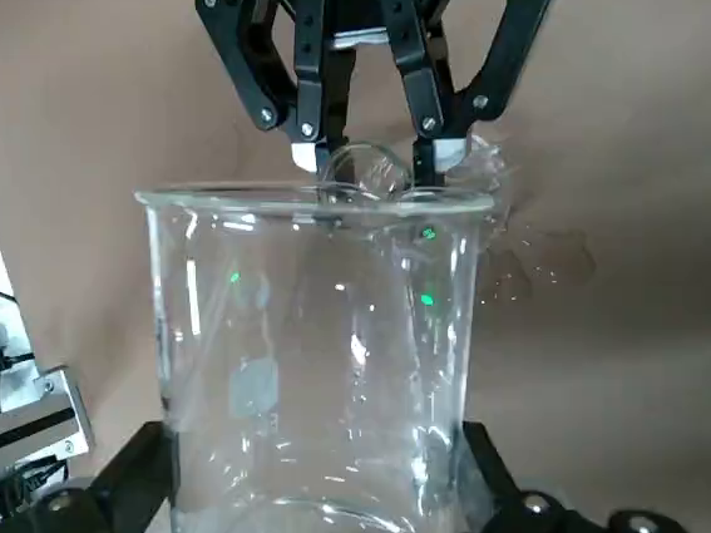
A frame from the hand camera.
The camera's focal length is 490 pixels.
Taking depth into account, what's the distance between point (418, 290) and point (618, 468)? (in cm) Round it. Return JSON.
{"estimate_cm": 24}
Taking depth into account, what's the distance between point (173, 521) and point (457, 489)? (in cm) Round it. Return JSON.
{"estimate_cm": 9}
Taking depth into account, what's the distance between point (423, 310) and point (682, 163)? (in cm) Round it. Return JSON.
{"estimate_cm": 22}
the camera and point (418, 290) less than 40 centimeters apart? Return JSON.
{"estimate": true}
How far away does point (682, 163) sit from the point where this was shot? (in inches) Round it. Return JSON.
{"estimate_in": 12}
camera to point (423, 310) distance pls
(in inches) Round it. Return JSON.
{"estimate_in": 7}
